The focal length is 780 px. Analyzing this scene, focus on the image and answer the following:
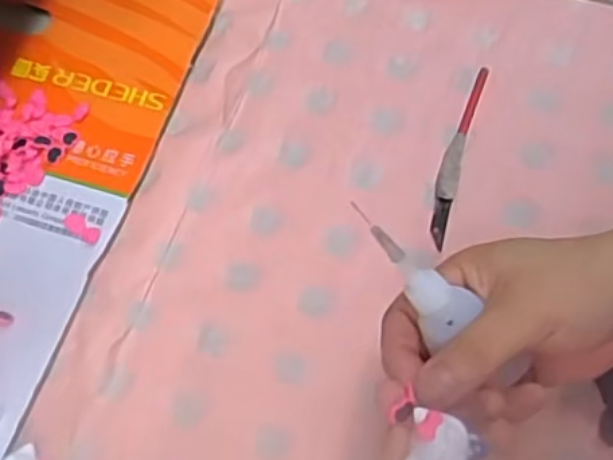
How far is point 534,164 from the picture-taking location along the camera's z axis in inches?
17.55

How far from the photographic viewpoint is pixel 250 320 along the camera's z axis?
1.407 ft

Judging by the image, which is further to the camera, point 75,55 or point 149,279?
point 75,55

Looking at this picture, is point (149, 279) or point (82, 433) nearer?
point (82, 433)

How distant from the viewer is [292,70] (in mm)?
494

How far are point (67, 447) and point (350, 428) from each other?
0.144 metres

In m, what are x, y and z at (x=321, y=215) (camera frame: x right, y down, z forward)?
(0.009, -0.008, 0.453)

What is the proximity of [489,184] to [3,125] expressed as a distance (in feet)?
0.963

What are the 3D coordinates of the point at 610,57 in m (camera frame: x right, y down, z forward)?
(0.184, -0.104, 0.468)

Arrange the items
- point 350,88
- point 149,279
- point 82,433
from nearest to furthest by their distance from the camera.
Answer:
1. point 82,433
2. point 149,279
3. point 350,88

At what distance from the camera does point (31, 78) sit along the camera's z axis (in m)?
0.497

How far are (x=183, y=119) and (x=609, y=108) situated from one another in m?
0.257

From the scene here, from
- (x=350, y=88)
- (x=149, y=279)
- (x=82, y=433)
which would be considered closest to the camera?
(x=82, y=433)

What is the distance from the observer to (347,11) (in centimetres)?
51.1

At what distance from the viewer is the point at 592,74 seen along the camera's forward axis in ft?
1.527

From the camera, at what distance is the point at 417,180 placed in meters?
0.454

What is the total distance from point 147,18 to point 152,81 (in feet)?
0.170

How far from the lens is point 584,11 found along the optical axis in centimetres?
48.4

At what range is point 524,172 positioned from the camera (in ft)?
1.452

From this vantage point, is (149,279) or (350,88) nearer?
(149,279)

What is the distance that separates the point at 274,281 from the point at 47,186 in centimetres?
14.7

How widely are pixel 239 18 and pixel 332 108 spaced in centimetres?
9.7

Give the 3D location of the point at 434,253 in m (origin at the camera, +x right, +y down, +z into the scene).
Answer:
(0.071, 0.013, 0.431)
